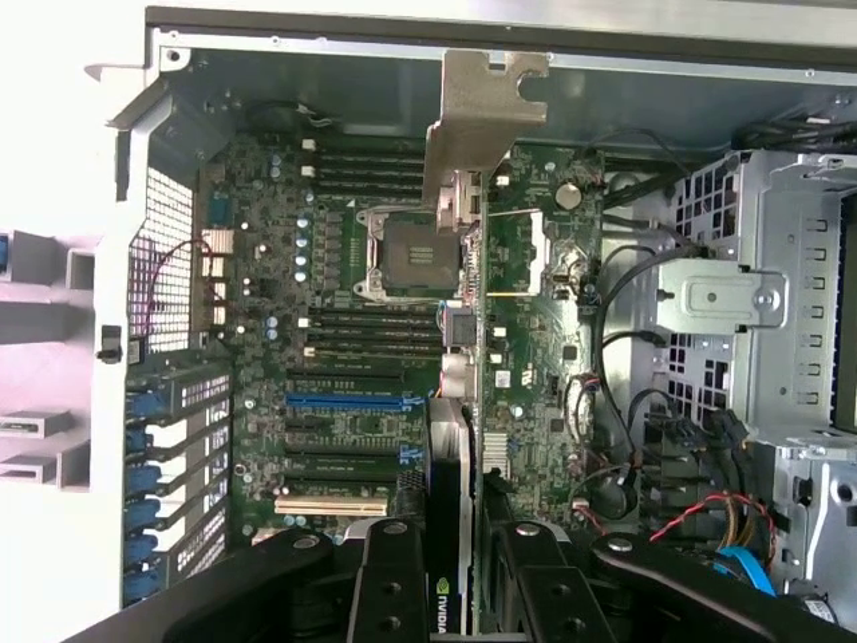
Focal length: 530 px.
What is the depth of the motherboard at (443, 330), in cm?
41.4
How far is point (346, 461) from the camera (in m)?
0.413
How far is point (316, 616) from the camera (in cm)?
9.3
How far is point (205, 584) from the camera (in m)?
0.083
